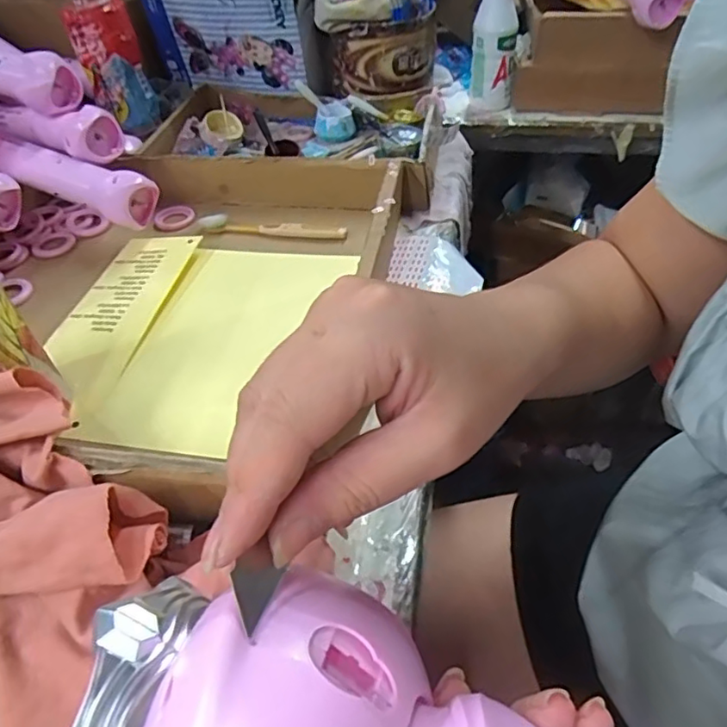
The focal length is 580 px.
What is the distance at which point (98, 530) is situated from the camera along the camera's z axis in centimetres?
24.9

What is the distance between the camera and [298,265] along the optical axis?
488 millimetres

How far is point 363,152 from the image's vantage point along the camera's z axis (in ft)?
2.053

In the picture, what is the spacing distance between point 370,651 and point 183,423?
24.5 cm

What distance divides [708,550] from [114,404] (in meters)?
0.352

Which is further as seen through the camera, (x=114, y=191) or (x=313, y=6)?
(x=313, y=6)

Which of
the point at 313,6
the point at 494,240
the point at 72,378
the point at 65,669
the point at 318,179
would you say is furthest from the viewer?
the point at 494,240

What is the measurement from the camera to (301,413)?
0.157 metres

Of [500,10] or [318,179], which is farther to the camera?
[500,10]

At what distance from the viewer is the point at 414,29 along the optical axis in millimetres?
626

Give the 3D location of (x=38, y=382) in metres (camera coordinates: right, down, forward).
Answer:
(-0.182, 0.010, 0.329)

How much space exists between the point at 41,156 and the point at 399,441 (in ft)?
1.566

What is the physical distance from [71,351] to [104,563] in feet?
0.729

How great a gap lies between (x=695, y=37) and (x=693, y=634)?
25.8cm

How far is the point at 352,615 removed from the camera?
0.561 ft

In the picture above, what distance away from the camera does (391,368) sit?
0.535 feet

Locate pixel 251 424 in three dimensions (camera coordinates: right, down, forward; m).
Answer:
(-0.032, 0.017, 0.170)

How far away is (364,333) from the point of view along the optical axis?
0.534 feet

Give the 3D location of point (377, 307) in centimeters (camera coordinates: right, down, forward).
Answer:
(0.4, -1.6, 16.5)

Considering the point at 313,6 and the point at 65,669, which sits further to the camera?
the point at 313,6

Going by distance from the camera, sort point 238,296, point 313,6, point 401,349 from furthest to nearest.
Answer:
point 313,6, point 238,296, point 401,349

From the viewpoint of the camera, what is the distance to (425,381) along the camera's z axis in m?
0.169
